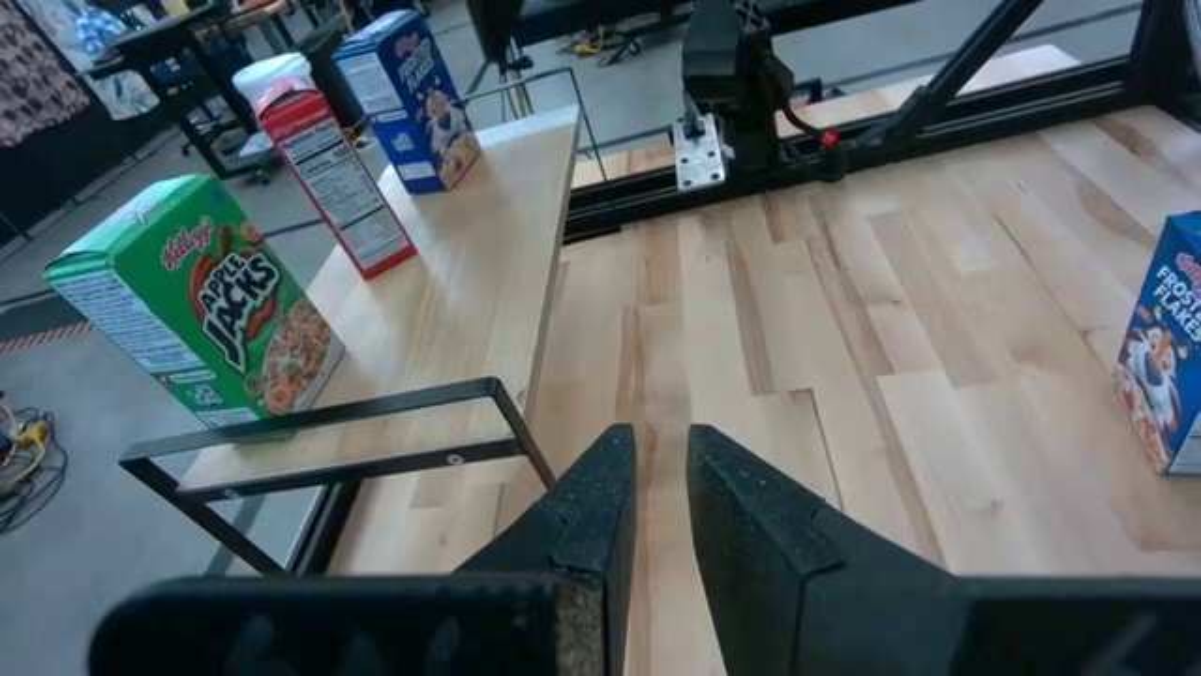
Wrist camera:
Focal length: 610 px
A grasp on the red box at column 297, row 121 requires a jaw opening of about 4 cm.
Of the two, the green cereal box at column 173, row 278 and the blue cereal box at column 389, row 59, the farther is the blue cereal box.
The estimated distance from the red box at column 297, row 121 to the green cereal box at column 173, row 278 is 14 cm.
